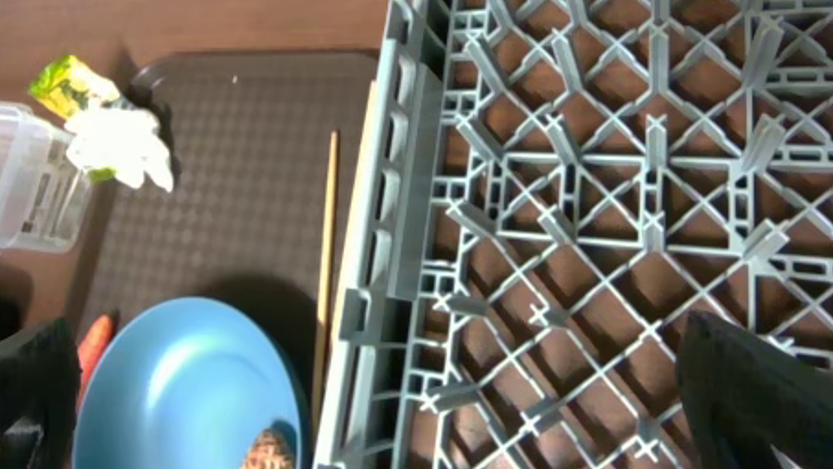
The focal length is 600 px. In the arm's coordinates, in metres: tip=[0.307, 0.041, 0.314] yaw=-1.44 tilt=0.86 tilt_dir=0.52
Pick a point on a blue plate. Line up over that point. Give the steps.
Blue plate: pixel (193, 387)
Spot straight below the gripper: (589, 367)
Gap right in the picture ≈ -0.310 m
Gap up in the picture ≈ -0.018 m
Picture right, in the arm's axes = (cos(yaw), sin(yaw)) = (cos(-1.44), sin(-1.44)) = (0.130, -0.991)
Picture up, in the arm's axes = (-sin(yaw), cos(yaw)) = (0.991, 0.130)
Move = gap right × picture right + gap up × picture up = -0.310 × (0.130, -0.991) + (-0.018) × (0.991, 0.130) = (-0.058, 0.305) m
Goal = tip + move = (0.307, 0.041) + (-0.058, 0.305) = (0.249, 0.346) m
Length of the move = √((-0.058)² + 0.305²) = 0.310 m
Already lined up (within 0.02 m)? 0.310 ≥ 0.02, so no
